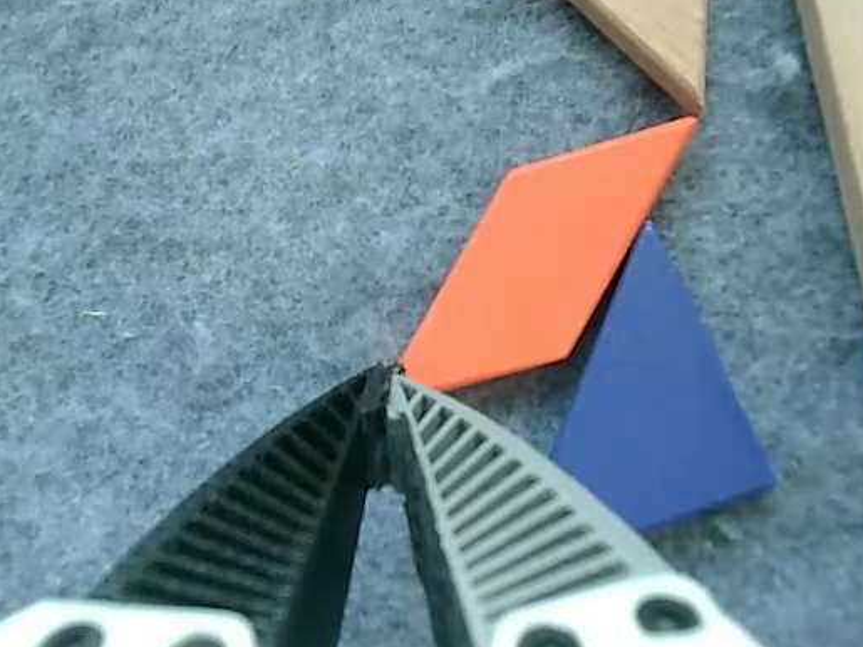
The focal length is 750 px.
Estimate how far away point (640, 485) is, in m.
0.124
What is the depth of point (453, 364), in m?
0.132
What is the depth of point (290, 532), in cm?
9.1
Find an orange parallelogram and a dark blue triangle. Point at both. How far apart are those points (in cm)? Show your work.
Orange parallelogram: at (515, 302), depth ≈ 13.1 cm
Dark blue triangle: at (656, 436), depth ≈ 12.4 cm
Offset in the image plane ≈ 3.1 cm
Depth offset = 13.1 - 12.4 = 0.7 cm
Straight-line distance = √(offset in the image plane² + depth offset²) = √(3.1² + 0.7²) = 3.2 cm
